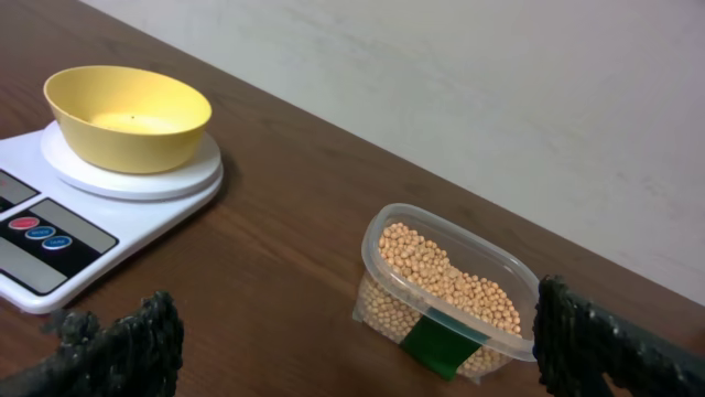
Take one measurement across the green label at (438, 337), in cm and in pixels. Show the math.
Real span ≈ 4.4 cm
Edge pixels: (418, 322), (465, 358)
Span in pixels = √((465 - 418)² + (358 - 322)²) = 59 px
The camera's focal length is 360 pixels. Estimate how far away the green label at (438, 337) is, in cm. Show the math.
Distance from the camera = focal length · real span / span in pixels = 360 · 4.4 / 59 = 26.8 cm
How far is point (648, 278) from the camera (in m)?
0.576
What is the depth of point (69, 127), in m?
0.251
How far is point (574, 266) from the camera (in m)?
0.516
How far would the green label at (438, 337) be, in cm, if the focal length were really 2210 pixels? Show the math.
Distance from the camera = focal length · real span / span in pixels = 2210 · 4.4 / 59 = 164.8 cm
